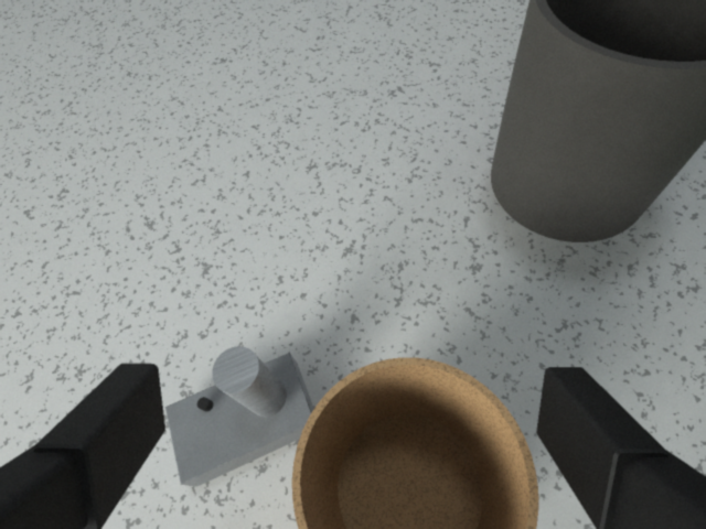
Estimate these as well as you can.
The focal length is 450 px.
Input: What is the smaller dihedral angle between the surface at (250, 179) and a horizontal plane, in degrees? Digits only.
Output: 0
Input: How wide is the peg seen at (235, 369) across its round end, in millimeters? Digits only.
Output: 19
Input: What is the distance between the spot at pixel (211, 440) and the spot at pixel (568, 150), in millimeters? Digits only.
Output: 216
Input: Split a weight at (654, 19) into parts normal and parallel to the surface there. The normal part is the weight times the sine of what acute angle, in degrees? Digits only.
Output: 1
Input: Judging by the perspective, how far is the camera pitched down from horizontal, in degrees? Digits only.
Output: 60
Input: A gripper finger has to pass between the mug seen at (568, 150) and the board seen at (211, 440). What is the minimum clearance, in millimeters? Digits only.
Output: 156
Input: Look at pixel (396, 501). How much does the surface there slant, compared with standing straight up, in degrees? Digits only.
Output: 90
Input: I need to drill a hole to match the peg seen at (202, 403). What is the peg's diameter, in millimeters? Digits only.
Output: 6
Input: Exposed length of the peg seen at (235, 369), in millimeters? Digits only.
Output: 48
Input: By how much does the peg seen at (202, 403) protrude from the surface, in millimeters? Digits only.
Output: 6
